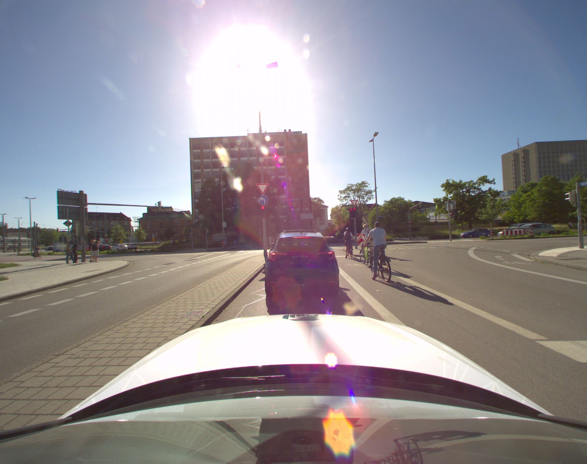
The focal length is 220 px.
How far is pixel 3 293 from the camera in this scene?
7.05 m

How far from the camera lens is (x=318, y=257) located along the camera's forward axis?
5.01m

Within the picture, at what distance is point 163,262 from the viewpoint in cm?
1537

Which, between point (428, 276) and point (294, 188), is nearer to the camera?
point (428, 276)

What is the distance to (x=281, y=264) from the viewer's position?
16.3 ft

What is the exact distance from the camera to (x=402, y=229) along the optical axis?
5447 cm

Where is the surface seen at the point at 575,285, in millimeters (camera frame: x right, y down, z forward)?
(7289, 1417, 5758)

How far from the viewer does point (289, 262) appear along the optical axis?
499 cm

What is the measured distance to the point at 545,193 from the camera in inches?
1807

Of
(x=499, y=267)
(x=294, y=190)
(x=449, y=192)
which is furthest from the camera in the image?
(x=294, y=190)

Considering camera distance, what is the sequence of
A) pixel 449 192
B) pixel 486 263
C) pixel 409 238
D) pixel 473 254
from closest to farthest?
1. pixel 486 263
2. pixel 473 254
3. pixel 409 238
4. pixel 449 192

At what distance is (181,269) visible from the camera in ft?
34.0

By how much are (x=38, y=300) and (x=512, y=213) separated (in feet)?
213

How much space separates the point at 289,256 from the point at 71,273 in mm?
13508

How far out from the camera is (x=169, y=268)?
11.2 metres

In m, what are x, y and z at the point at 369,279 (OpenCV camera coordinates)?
(2.29, 1.53, 6.99)

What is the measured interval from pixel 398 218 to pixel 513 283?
123 ft

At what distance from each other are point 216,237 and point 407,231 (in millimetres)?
52233

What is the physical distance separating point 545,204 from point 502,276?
60012mm

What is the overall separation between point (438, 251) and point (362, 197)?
53.3m

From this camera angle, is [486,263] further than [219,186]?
No

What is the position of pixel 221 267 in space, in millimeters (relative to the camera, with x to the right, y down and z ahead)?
(-3576, 1696, 10286)

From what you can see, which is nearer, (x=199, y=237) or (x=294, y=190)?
(x=199, y=237)
